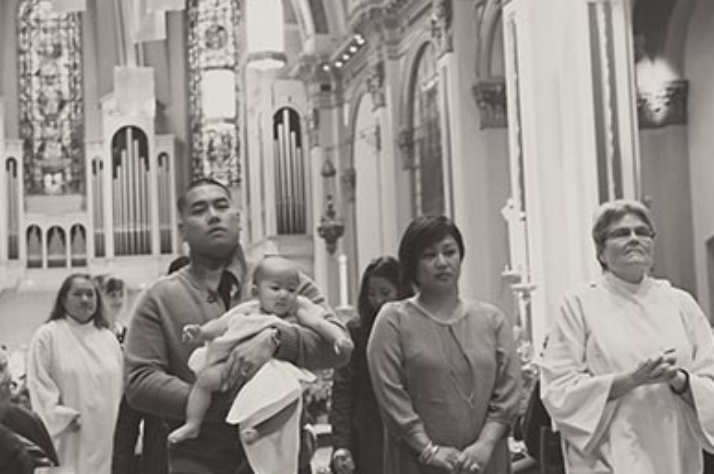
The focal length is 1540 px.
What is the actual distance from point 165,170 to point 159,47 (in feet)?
7.65

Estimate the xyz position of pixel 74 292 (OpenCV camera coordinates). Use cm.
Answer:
(-138, 27, 753)

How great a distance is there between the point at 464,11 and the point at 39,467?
12793mm

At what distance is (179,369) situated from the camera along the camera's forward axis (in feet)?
15.0

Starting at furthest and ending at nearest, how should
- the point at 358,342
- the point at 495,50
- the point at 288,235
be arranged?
1. the point at 288,235
2. the point at 495,50
3. the point at 358,342

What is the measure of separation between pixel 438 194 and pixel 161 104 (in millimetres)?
9385

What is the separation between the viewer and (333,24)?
936 inches

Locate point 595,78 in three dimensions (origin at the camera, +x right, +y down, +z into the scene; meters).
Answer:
(2.25, -1.50, 14.58)

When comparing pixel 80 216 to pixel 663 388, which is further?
pixel 80 216

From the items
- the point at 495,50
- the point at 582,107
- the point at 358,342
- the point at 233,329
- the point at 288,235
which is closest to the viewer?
the point at 233,329

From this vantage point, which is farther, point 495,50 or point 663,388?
point 495,50

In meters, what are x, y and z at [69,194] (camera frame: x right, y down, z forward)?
(-5.11, -0.75, 27.31)

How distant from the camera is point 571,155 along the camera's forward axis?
14.6 m

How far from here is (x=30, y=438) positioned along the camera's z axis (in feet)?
20.7

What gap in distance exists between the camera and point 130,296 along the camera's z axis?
85.6 ft

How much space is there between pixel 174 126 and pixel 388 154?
289 inches

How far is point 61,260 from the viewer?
87.4 ft

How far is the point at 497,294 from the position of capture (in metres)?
17.6

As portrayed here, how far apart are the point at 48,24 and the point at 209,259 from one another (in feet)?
78.2

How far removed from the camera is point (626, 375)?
15.6 feet

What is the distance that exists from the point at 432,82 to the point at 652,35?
2.87 meters

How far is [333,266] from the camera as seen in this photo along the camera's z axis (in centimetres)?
2389

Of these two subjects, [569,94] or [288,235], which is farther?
[288,235]
